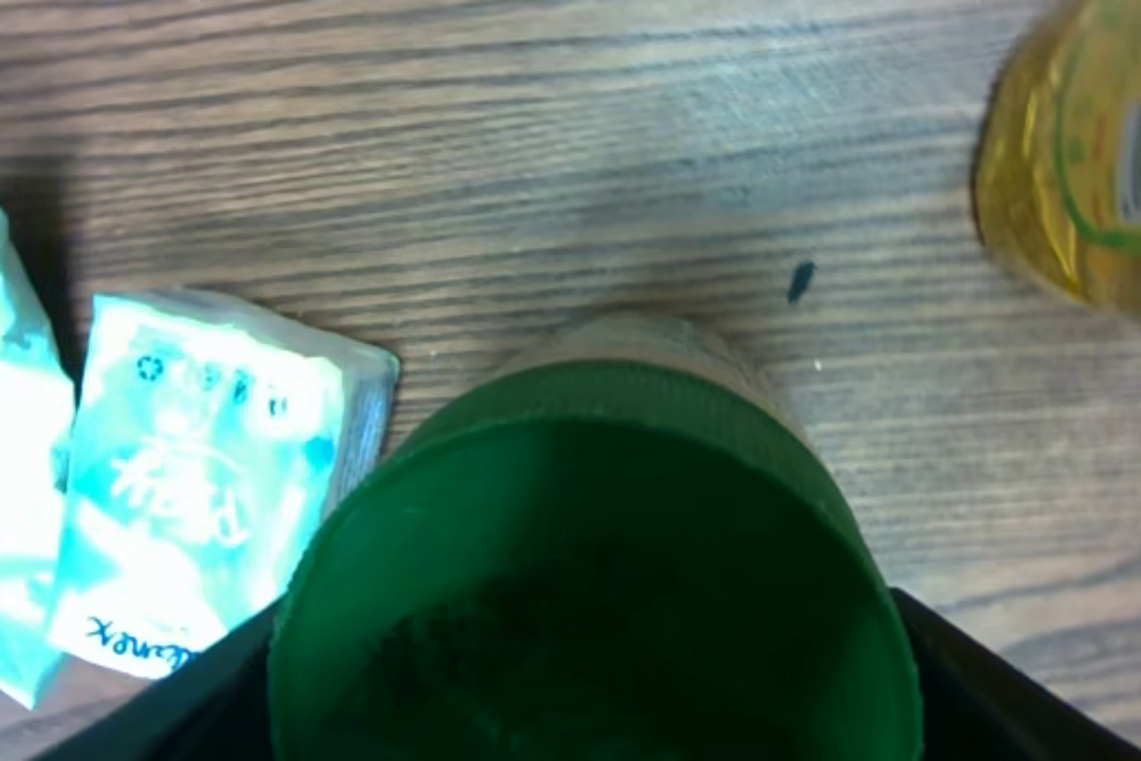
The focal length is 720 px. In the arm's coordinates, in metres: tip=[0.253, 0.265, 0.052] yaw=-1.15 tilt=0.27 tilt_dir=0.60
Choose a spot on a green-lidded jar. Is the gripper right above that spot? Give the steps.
Green-lidded jar: at (589, 591)
Spot straight below the gripper: (618, 622)
Offset right in the picture ~ -0.001 m
Offset up in the picture ~ 0.017 m
Picture right, in the arm's axes = (cos(yaw), sin(yaw)) = (cos(-1.15), sin(-1.15)) = (0.408, -0.913)
Picture up, in the arm's axes = (-sin(yaw), cos(yaw)) = (0.913, 0.408)
Move = offset right * picture right + offset up * picture up = -0.001 * (0.408, -0.913) + 0.017 * (0.913, 0.408) = (0.015, 0.008) m
New position = tip + move = (0.253, 0.265) + (0.015, 0.008) = (0.268, 0.273) m
Distance to move = sqrt(0.015**2 + 0.008**2) = 0.017 m
Lined up (within 0.02 m)? 0.017 < 0.02, so yes
